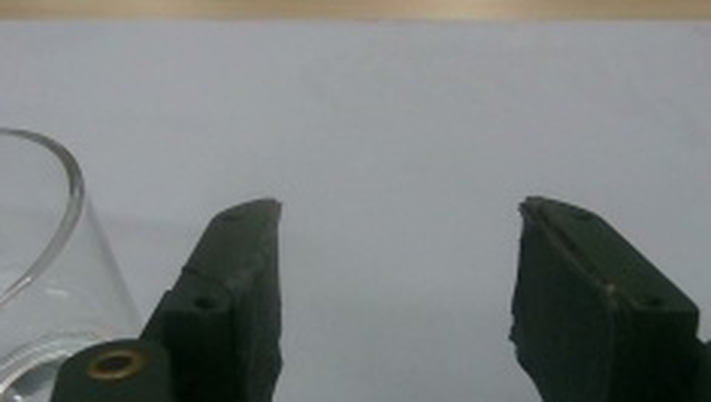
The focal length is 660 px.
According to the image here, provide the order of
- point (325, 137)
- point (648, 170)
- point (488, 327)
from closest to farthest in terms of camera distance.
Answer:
point (488, 327) → point (648, 170) → point (325, 137)

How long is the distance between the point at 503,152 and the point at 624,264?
19.3cm

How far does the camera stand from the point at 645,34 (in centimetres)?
32.5

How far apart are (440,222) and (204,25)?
0.699ft

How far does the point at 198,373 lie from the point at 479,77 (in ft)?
0.856

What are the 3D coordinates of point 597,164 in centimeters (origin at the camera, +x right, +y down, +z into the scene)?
(9.4, -1.4, 25.8)

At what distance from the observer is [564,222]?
91 millimetres

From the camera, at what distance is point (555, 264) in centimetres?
8.6

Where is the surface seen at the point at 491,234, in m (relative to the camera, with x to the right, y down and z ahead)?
(0.048, 0.012, 0.235)

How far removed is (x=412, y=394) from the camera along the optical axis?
0.625 feet

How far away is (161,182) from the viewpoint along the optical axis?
0.275m

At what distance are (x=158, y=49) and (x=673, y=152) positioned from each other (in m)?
0.265

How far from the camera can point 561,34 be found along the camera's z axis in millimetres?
333

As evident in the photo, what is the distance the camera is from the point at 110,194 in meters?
0.272

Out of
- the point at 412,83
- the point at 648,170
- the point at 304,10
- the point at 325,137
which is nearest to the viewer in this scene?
the point at 648,170

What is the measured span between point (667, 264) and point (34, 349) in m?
0.188

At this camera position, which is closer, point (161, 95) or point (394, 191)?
point (394, 191)

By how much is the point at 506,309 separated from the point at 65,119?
0.232m

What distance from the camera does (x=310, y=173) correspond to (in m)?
0.270

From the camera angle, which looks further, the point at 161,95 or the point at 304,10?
the point at 304,10

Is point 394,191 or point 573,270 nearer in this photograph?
point 573,270

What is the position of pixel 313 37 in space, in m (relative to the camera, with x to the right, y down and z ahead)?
(-0.023, -0.088, 0.357)

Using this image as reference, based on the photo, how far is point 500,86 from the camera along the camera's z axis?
0.304 metres
